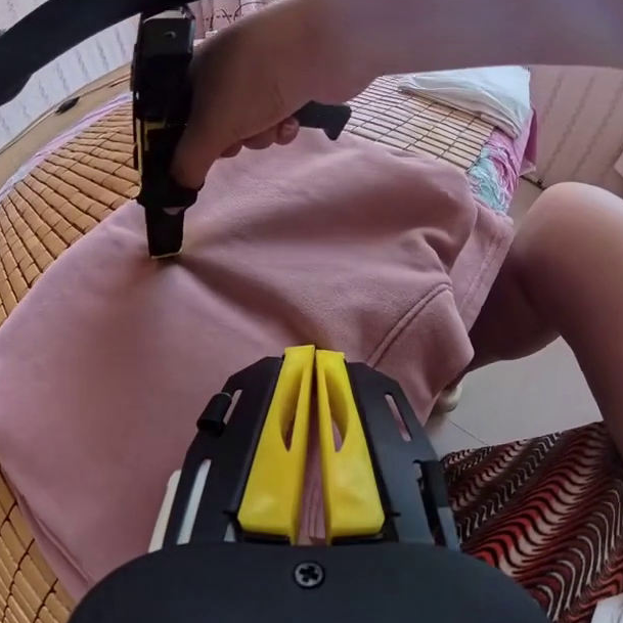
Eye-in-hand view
Input: What's the range from the camera to pixel (x=480, y=176)?
Output: 35.0 cm
Input: Tell me the distance from the viewpoint to pixel (x=99, y=216).
Output: 33.4 cm
Input: From the camera's point of view, is pixel (x=404, y=127) or pixel (x=277, y=481) farther away?
Output: pixel (x=404, y=127)
Input: Estimate how far from the lens pixel (x=99, y=154) is.
Output: 44.6 cm
Input: Looking at this photo, what's the depth of pixel (x=491, y=192)?
Output: 34.4 cm
